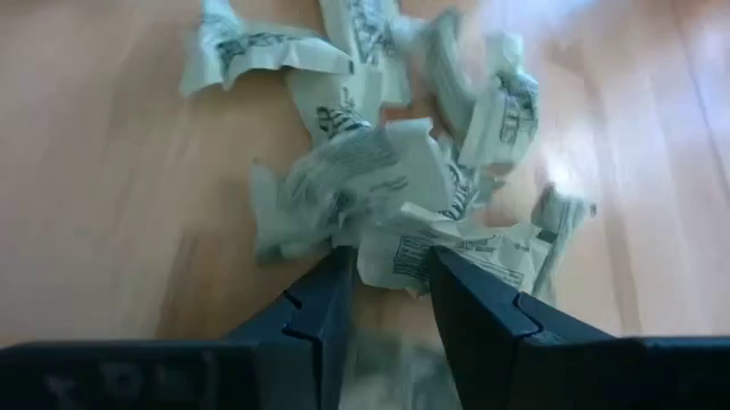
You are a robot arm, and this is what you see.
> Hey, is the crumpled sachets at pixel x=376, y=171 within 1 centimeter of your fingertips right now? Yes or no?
No.
